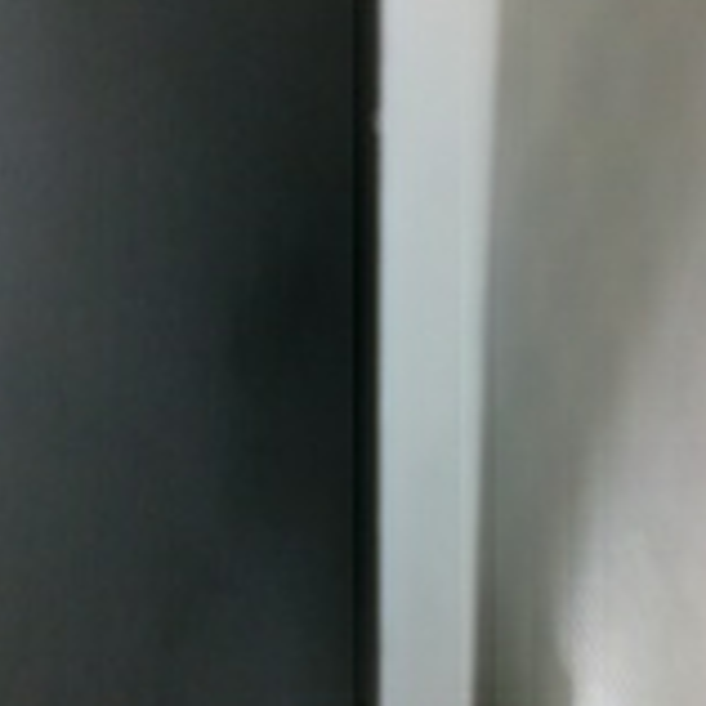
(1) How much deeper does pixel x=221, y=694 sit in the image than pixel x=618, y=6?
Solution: Around 1.2 inches.
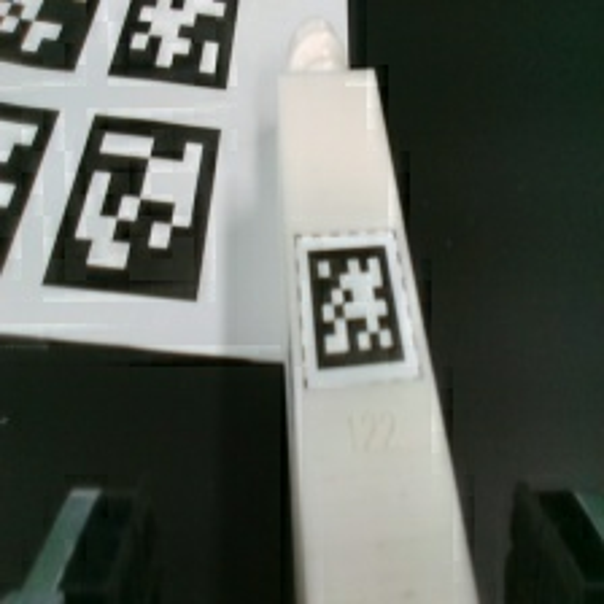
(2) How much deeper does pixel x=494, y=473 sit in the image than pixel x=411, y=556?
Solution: Around 1.5 inches.
